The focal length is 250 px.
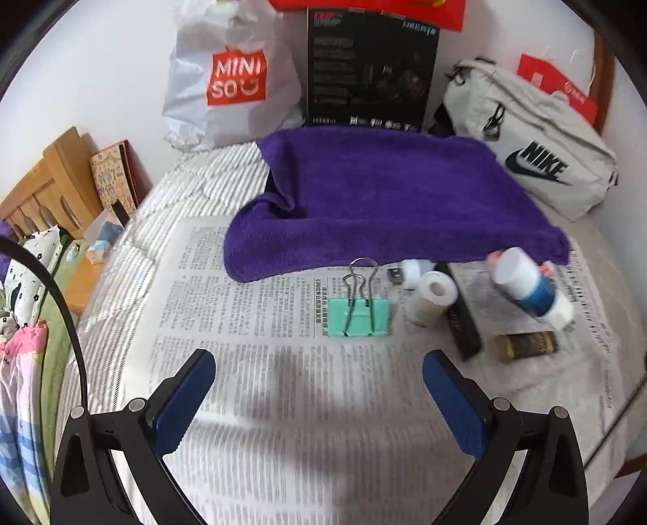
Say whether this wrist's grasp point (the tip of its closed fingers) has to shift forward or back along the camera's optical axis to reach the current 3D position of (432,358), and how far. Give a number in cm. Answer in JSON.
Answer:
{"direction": "back", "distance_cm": 3.1}

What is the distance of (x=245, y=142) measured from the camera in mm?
353

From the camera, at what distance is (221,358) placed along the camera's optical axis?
0.15 metres

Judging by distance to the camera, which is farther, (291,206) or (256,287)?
(291,206)

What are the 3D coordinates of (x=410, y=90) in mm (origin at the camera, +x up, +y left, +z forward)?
(322, -154, 308)

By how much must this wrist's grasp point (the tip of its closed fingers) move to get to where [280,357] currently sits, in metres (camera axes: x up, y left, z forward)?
(-0.016, 0.026, 0.027)

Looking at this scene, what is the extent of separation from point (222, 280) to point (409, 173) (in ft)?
0.85

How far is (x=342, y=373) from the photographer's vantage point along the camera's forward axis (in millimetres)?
150

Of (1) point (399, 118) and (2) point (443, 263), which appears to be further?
(1) point (399, 118)

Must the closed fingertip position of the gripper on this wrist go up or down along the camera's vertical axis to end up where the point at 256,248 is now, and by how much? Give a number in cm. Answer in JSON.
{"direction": "up", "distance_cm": 5.9}

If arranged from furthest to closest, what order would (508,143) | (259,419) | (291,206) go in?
(508,143) → (291,206) → (259,419)

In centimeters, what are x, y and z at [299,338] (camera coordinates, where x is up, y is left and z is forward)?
(-4.0, 1.4, 16.6)

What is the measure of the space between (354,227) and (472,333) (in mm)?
116

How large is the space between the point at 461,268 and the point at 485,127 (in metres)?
0.28

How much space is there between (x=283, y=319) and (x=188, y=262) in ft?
0.35

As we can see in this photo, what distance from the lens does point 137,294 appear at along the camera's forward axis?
0.18 meters

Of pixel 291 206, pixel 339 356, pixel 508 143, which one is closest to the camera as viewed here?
pixel 339 356

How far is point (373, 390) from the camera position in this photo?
14.3cm

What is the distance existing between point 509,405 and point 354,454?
0.09m

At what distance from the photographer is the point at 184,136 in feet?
1.03

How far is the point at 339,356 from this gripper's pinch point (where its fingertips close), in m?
0.03

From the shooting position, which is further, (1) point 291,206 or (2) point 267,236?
(1) point 291,206

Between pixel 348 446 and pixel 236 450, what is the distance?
67 millimetres

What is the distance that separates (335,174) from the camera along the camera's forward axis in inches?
10.92

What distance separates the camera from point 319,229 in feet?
0.59

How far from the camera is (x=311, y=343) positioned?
164 mm

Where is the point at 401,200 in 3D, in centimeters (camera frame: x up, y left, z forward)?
(8.6, -8.8, 24.9)
